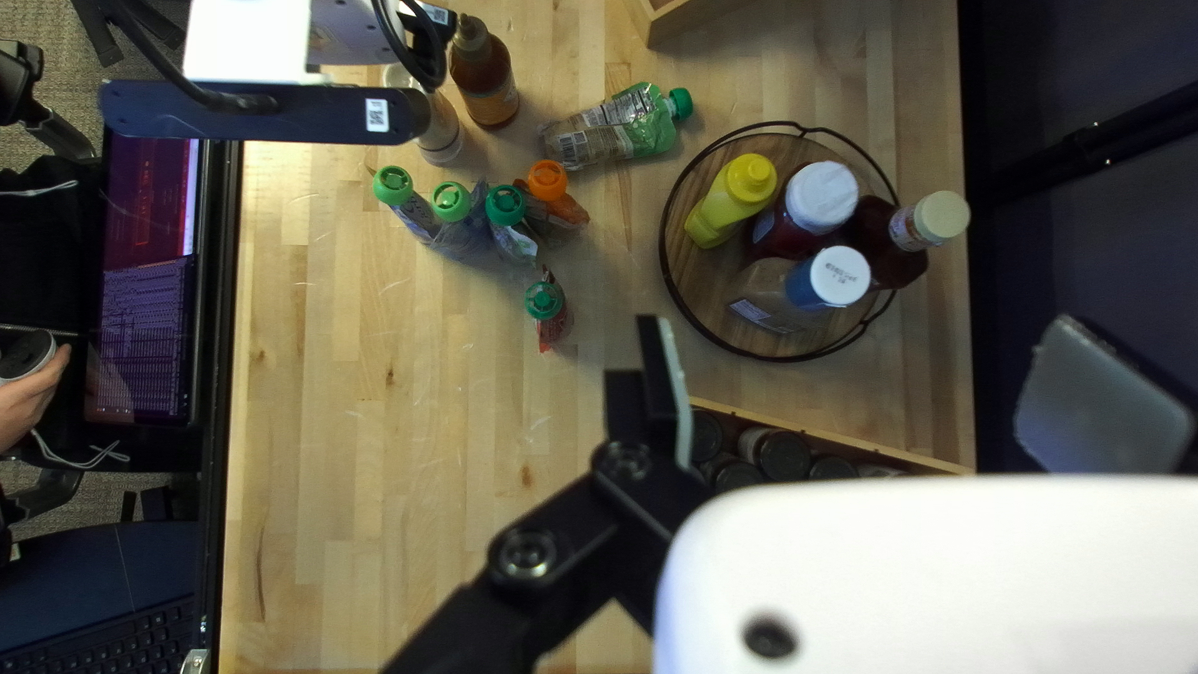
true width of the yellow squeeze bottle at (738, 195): 41mm
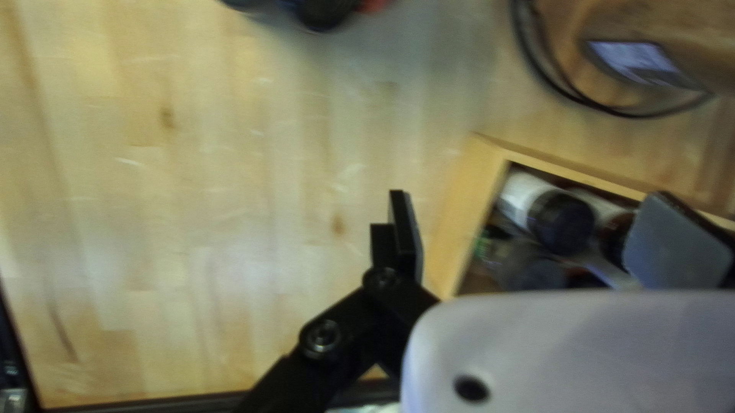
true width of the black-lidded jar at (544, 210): 41mm
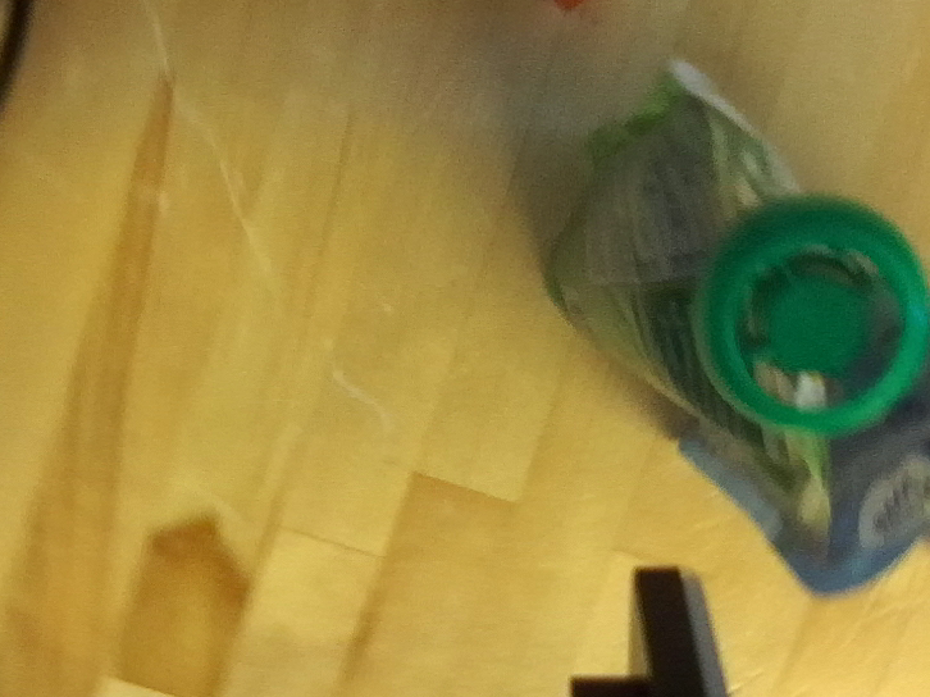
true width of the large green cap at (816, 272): 32mm
